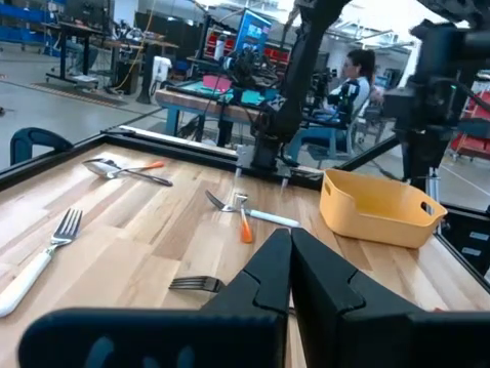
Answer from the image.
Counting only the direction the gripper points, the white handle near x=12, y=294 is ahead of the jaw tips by 148 millimetres.
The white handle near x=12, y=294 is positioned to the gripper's left.
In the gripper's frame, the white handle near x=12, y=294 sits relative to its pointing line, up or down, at 138 millimetres down.
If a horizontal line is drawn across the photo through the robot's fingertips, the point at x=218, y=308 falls below it.
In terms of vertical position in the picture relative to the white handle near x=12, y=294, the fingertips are further up.
